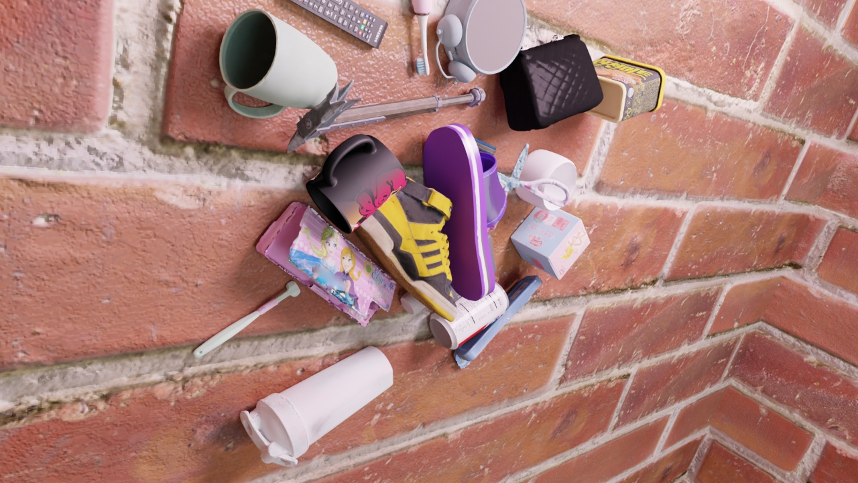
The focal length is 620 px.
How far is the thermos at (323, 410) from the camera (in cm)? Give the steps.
Edges: (256, 445), (392, 368)
Actual size across the view ≈ 22.8 cm
Apparent size = √((392 − 256)² + (445 − 368)²) = 156 px
Distance from the camera = focal length × actual size ÷ apparent size = 620 × 22.8 ÷ 156 = 90.6 cm
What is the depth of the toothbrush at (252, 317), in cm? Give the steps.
Edges: (193, 355), (298, 285)
Actual size across the view ≈ 16.2 cm
Apparent size = √((298 − 193)² + (355 − 285)²) = 126 px
Distance from the camera = focal length × actual size ÷ apparent size = 620 × 16.2 ÷ 126 = 79.7 cm
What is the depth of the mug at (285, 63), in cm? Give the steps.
Edges: (219, 64), (335, 64)
Actual size across the view ≈ 12.3 cm
Apparent size = 335 − 219 = 116 px
Distance from the camera = focal length × actual size ÷ apparent size = 620 × 12.3 ÷ 116 = 65.7 cm
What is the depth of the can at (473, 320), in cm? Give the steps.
Edges: (434, 337), (502, 288)
Actual size across the view ≈ 14.5 cm
Apparent size = √((502 − 434)² + (337 − 288)²) = 84 px
Distance from the camera = focal length × actual size ÷ apparent size = 620 × 14.5 ÷ 84 = 107.0 cm
